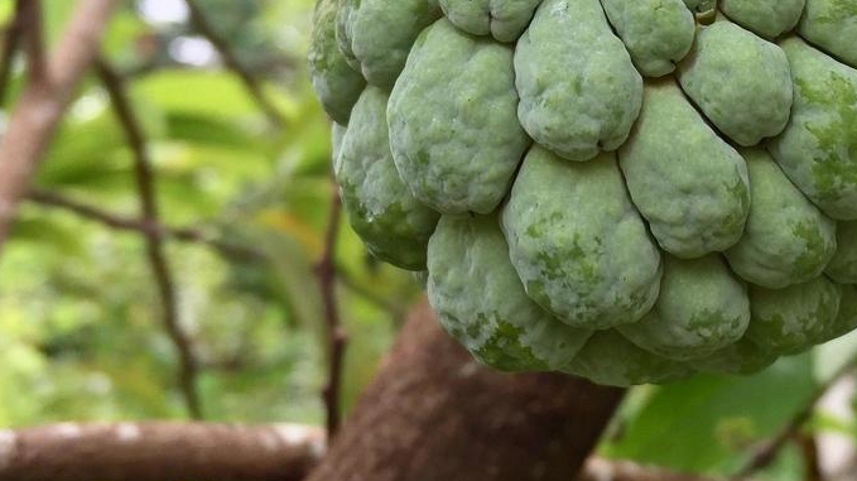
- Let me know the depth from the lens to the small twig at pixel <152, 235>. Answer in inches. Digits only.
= 14.6
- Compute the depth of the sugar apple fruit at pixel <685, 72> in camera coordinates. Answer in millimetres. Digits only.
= 215
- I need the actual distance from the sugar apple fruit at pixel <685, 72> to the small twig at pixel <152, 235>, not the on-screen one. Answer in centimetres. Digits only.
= 19.5
